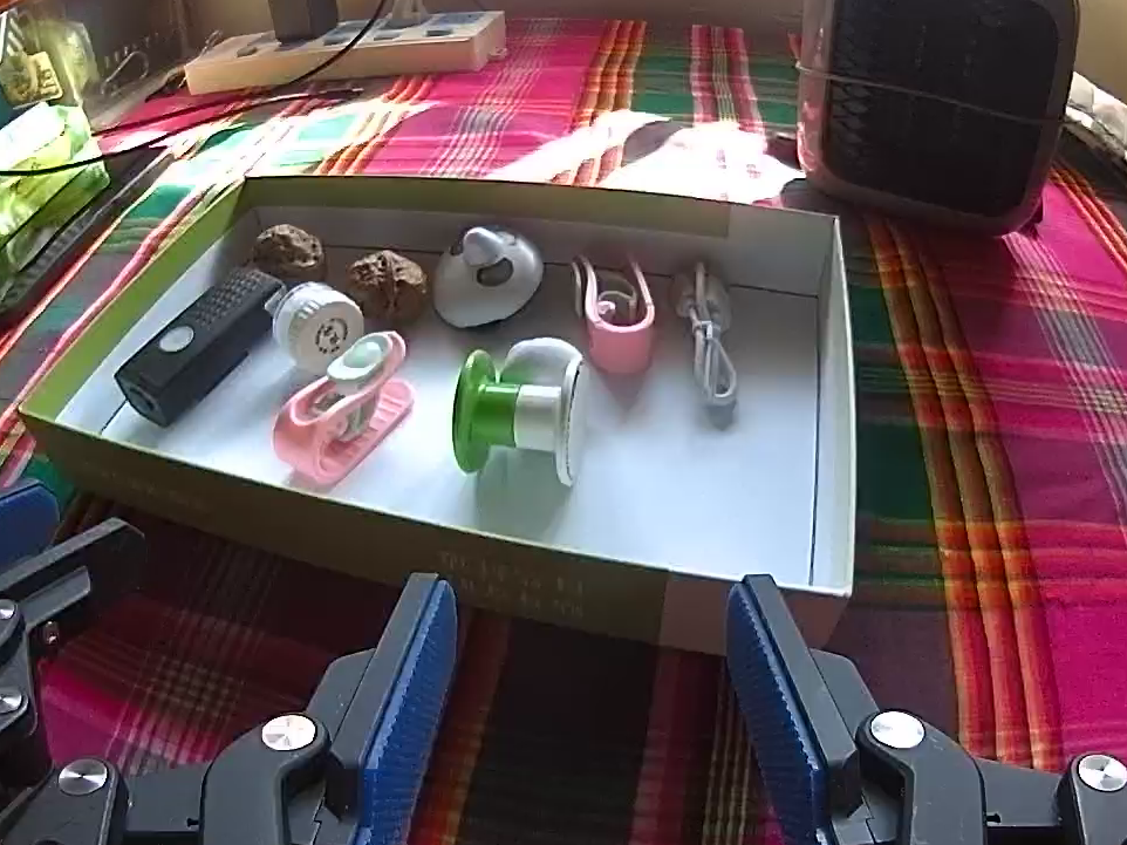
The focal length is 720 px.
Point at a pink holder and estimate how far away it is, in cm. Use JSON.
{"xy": [326, 431], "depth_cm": 19.0}
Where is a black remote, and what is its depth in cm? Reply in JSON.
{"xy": [202, 347], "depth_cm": 21.4}
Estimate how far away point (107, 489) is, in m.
0.190
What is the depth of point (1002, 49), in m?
0.222
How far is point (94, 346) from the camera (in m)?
0.207
